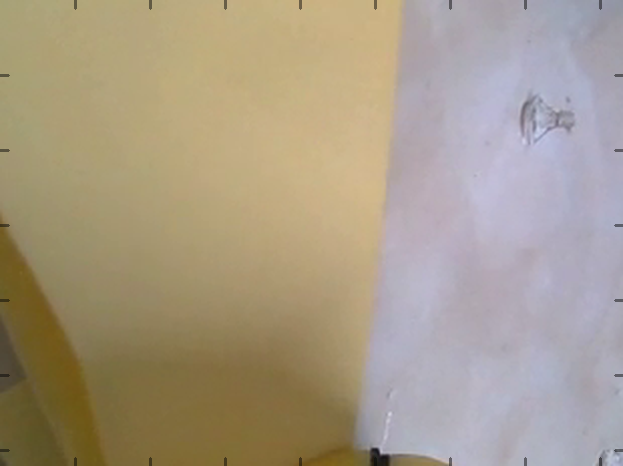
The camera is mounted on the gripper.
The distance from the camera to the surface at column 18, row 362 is 6.7 centimetres.
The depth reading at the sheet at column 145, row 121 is 7.0 centimetres.
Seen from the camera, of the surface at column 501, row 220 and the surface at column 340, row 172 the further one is the surface at column 501, row 220.
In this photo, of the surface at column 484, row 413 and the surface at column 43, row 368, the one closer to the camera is the surface at column 43, row 368.
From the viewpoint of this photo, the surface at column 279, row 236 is 8.2 centimetres away.
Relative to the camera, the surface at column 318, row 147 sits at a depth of 8.4 centimetres.
